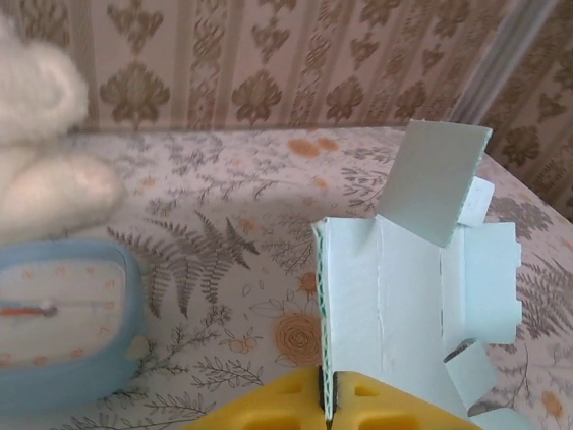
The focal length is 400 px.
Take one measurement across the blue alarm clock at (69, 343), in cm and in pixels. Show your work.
Actual size ≈ 9.4 cm
Opposite edges: (69, 239), (69, 406)
Size in pixels = 406 - 239 = 167 px
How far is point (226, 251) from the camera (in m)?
0.329
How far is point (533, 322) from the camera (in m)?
0.388
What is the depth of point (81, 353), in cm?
20.1
